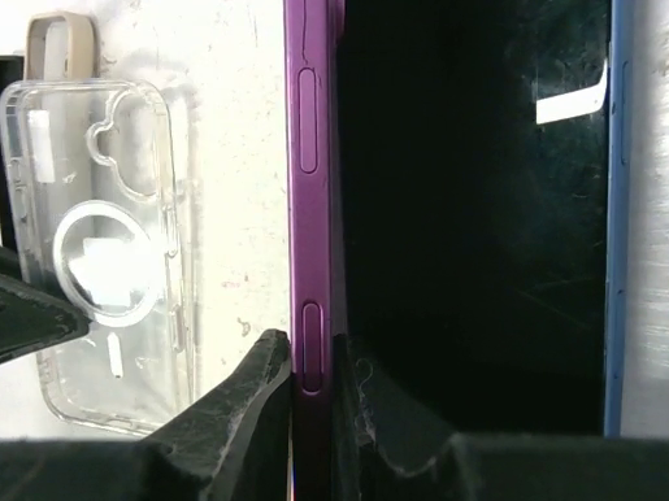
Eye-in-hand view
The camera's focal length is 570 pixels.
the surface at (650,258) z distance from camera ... 10.8 centimeters.
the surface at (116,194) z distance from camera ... 26.8 centimeters.
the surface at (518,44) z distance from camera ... 11.6 centimeters.
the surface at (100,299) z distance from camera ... 25.8 centimeters.
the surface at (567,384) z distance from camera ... 11.6 centimeters.
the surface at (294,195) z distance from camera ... 10.5 centimeters.
